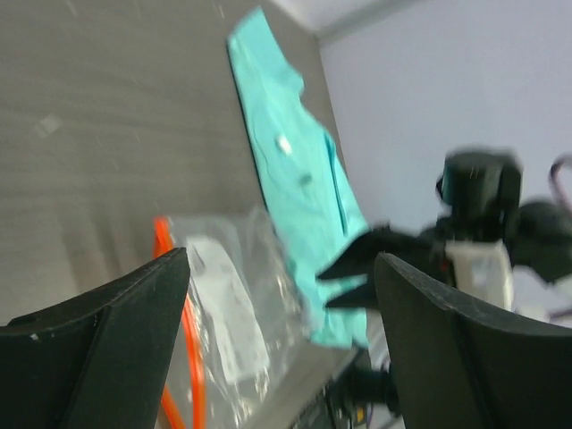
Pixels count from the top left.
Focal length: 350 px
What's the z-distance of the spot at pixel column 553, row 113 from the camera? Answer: Its depth is about 0.695 meters.
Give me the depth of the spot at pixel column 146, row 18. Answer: Roughly 0.392 meters from the viewpoint.
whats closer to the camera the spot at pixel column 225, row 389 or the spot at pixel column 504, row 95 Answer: The spot at pixel column 225, row 389 sits closer.
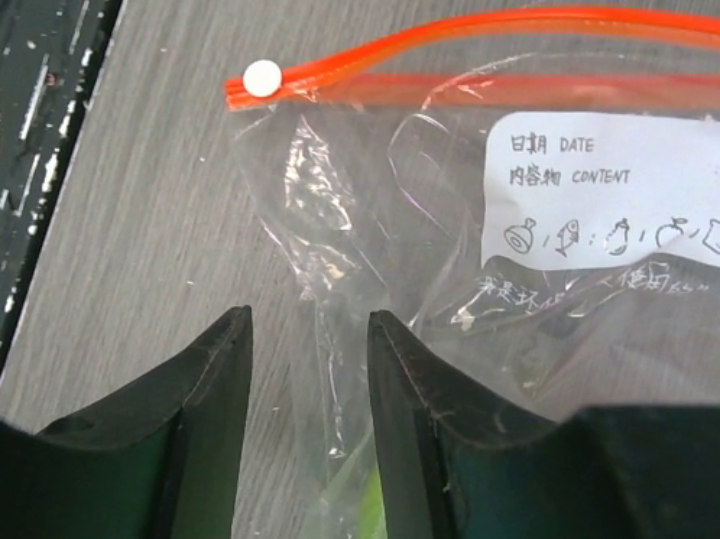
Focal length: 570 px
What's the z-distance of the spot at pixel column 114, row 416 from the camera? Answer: Its depth is about 0.077 meters.
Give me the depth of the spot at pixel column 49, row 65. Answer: Roughly 0.246 meters from the viewpoint.
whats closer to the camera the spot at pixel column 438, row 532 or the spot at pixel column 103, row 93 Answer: The spot at pixel column 438, row 532 sits closer.
